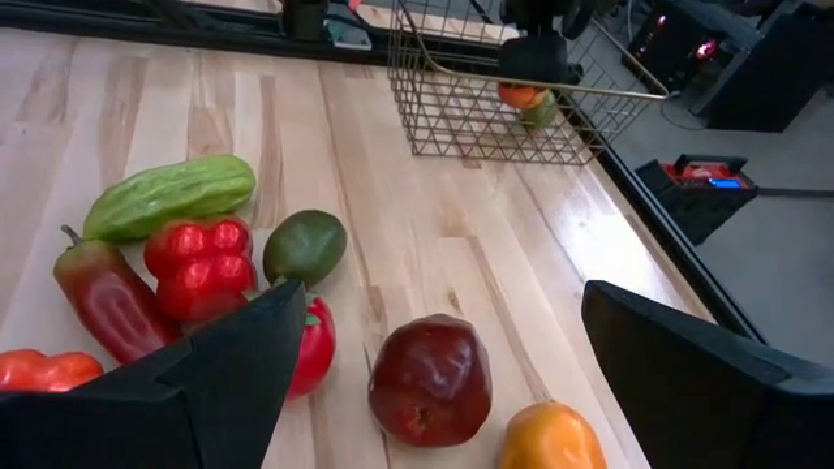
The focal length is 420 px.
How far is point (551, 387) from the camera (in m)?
0.329
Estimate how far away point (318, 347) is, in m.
0.243
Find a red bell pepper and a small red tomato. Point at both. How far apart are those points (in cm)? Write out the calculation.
Red bell pepper: pixel (198, 252), depth ≈ 24.7 cm
Small red tomato: pixel (317, 352), depth ≈ 24.4 cm
Gap in the image plane ≈ 9.1 cm
Depth gap = 24.7 − 24.4 = 0.3 cm
Distance = √(gap in the image plane² + depth gap²) = √(9.1² + 0.3²) = 9.1 cm
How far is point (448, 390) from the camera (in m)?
0.235
